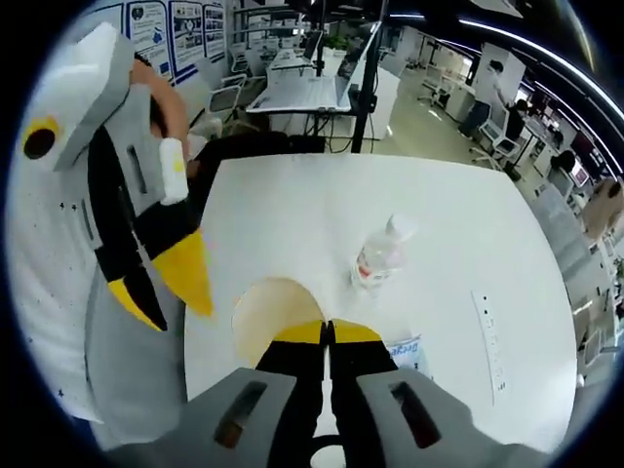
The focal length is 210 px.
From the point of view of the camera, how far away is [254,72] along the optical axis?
1.757m

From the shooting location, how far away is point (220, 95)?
1.534 m

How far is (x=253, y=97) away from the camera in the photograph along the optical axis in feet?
5.488

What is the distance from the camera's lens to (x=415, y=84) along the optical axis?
3946 millimetres

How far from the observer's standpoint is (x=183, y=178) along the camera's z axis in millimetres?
83

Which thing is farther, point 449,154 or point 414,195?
point 449,154

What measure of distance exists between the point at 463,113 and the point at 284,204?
4.174 m

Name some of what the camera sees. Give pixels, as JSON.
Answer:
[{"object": "clear plastic bottle", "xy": [380, 256]}, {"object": "disc", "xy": [271, 313]}]

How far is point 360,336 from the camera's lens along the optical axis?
8.5cm

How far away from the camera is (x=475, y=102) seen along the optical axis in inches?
86.08

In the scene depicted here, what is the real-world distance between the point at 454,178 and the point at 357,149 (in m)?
0.361

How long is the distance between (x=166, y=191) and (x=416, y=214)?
49.0 cm

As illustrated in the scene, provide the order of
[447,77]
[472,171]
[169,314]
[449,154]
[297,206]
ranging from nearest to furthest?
[169,314]
[297,206]
[472,171]
[449,154]
[447,77]

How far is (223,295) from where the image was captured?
1.040 ft

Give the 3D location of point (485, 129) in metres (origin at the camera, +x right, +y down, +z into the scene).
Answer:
(2.186, -1.323, 1.894)

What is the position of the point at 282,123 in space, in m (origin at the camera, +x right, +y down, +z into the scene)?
(-0.379, -0.962, 1.714)

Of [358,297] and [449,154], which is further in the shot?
[449,154]

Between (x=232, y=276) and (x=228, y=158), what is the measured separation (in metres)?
0.669
